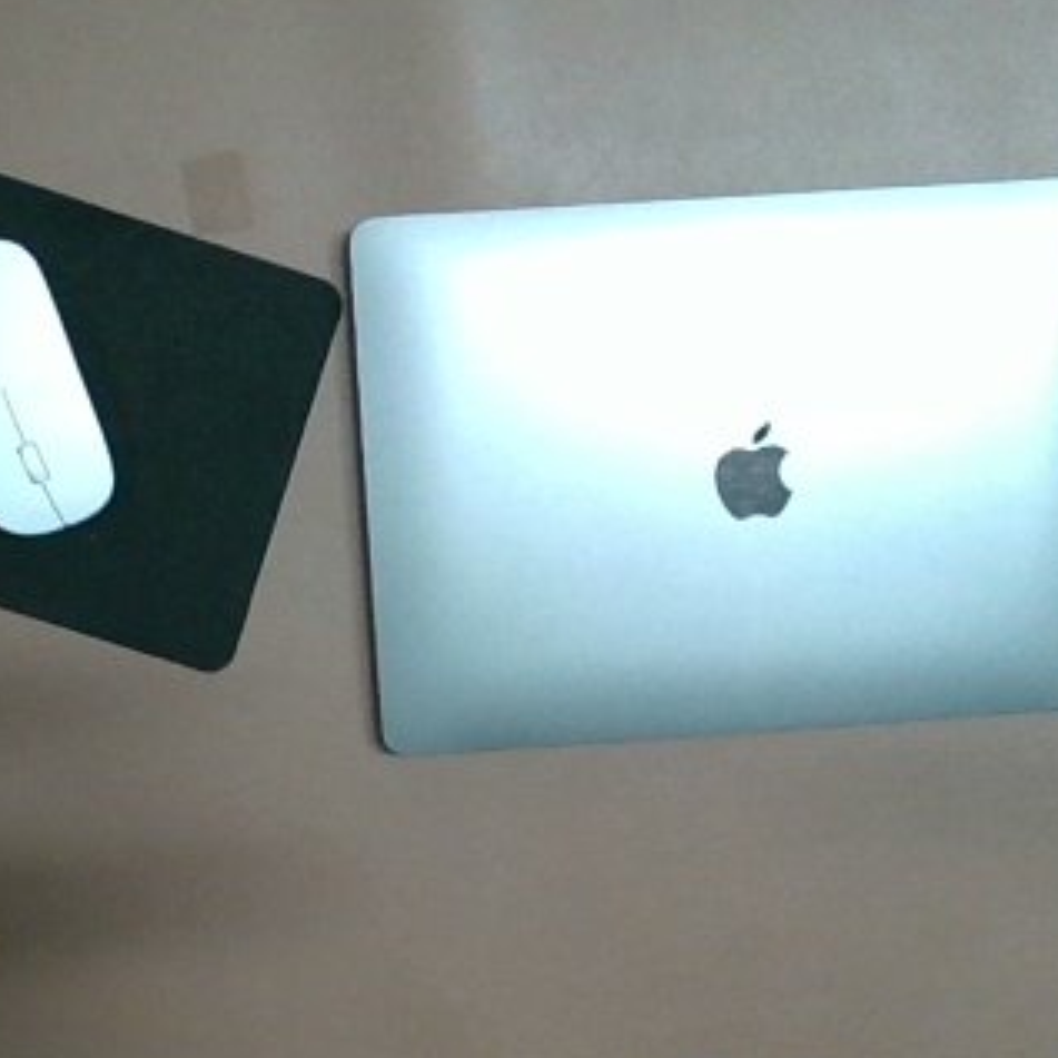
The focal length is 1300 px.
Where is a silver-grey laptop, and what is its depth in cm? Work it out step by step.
Position in the image: (725, 462)
Opposite edges: (735, 197), (765, 730)
Apparent size = sqrt((765 - 735)^2 + (730 - 197)^2) = 534 px
True size: about 21.1 cm
Depth = focal length * true size / apparent size = 1300 * 21.1 / 534 = 51.4 cm
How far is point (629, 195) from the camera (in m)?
0.50
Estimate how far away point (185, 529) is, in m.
0.52
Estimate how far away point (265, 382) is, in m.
0.51
